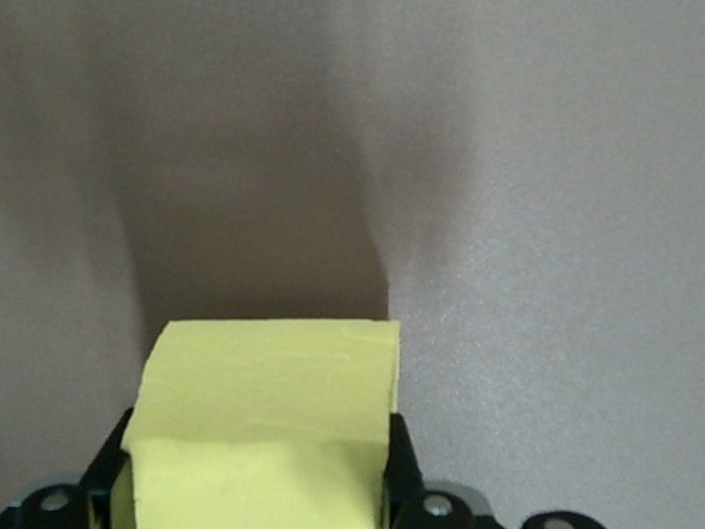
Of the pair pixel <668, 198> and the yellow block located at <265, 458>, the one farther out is pixel <668, 198>.
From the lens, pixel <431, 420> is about 8 inches away.
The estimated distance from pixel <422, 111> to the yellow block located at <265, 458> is 4 inches.
